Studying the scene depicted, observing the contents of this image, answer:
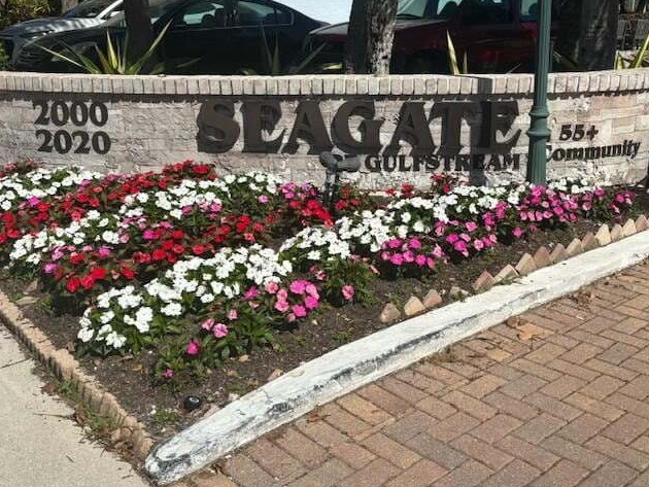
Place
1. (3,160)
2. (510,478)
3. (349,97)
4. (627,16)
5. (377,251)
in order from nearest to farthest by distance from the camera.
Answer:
(510,478)
(377,251)
(349,97)
(3,160)
(627,16)

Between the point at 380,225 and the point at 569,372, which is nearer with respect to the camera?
the point at 569,372

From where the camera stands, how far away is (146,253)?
4727 millimetres

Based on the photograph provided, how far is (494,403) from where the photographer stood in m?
3.57

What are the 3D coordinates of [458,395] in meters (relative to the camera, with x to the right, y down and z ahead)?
(0.65, 0.73, 3.64)

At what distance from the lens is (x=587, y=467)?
10.0 feet

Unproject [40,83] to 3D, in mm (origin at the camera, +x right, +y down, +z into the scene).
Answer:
(-2618, -1473, 6955)

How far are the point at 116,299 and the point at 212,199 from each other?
152 cm

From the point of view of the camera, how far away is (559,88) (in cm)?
639

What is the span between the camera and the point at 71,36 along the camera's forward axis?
1003cm

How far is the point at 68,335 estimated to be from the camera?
4.27 meters

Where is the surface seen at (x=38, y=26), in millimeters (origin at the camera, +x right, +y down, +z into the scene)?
(-4649, -3535, 12263)

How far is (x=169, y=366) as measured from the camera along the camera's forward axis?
363 cm

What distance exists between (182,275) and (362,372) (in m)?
1.17

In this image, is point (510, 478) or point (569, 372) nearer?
point (510, 478)

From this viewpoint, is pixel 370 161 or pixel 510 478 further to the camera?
pixel 370 161

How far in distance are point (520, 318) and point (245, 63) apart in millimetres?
7243

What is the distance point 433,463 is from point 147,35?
6.78m

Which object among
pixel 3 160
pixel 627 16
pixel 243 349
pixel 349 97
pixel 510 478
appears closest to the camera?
pixel 510 478

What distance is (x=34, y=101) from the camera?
7111mm

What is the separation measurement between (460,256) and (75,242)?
8.15 ft

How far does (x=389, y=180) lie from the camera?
6600 millimetres

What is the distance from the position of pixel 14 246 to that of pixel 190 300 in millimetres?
1762
